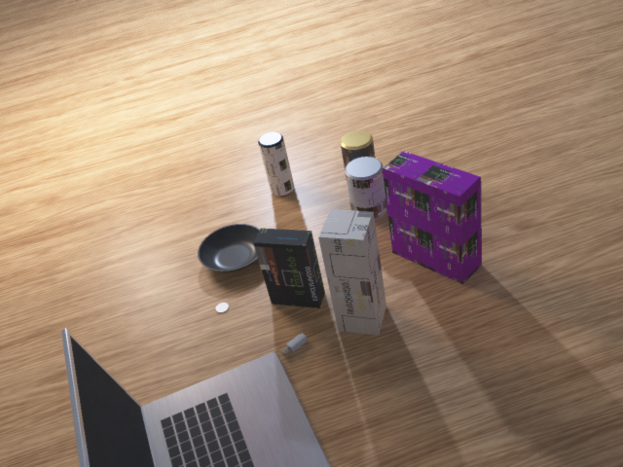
> Could you figure out which of the box at (353, 270) and the bowl at (229, 248) is farther away?
The bowl.
> Work out how far the surface at (522, 191) is from the camera's viewpoint. [mm]
1373 mm.
> in the picture how much farther away the surface at (361, 208) is than the surface at (354, 252)
[mm]
318 mm.
> What distance separates the can at (366, 186) from the camera? [mm]
1319 mm.
